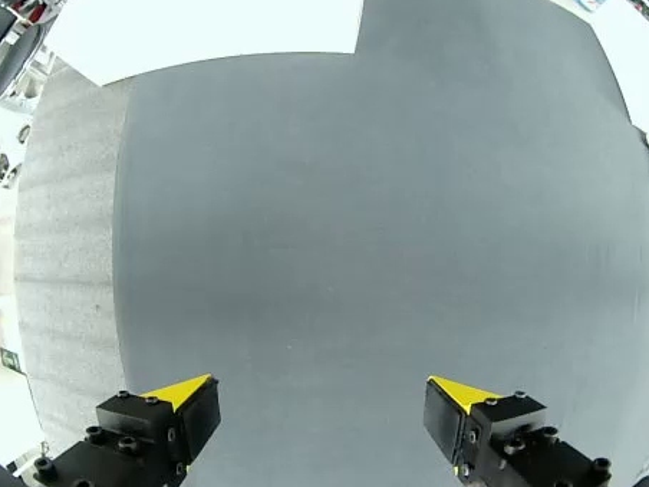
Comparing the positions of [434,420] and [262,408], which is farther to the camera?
[262,408]

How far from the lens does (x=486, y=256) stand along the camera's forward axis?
1.034 feet

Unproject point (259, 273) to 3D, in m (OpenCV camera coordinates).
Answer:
(-0.069, 0.031, 0.313)

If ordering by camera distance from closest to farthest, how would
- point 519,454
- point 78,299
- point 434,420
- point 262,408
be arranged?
point 519,454 < point 434,420 < point 262,408 < point 78,299

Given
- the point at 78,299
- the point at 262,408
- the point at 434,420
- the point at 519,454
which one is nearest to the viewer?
the point at 519,454

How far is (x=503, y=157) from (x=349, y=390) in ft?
1.105

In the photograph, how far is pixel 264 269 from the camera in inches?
12.35

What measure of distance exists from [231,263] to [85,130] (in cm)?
39.2

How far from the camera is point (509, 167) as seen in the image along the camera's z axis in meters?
0.325

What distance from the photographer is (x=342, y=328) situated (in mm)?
309

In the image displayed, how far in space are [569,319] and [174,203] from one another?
1.739 feet

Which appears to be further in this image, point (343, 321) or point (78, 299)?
point (78, 299)

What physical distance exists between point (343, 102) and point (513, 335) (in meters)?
0.343

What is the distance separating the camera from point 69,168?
382mm

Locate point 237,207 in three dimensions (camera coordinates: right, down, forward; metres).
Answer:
(-0.093, -0.040, 0.319)

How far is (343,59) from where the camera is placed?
33.4 cm

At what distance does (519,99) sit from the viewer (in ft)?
1.099

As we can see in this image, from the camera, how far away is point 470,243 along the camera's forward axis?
0.317 metres

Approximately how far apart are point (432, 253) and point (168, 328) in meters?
0.309

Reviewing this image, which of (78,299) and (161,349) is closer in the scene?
(161,349)

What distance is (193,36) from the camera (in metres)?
0.252

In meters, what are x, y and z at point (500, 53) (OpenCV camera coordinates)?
(0.267, -0.301, 0.342)

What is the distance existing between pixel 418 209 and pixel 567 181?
0.823 feet
